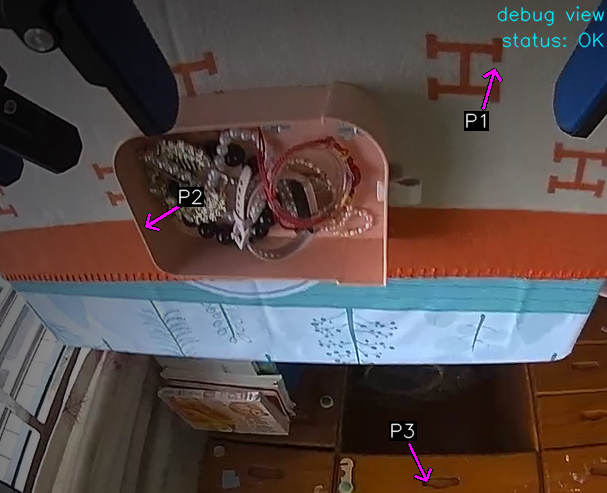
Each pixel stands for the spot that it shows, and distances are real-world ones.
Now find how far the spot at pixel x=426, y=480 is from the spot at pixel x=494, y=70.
942 mm.
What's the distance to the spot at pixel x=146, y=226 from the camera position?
317 mm.
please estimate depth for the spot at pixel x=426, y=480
899 mm.
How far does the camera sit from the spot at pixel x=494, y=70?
235 mm.
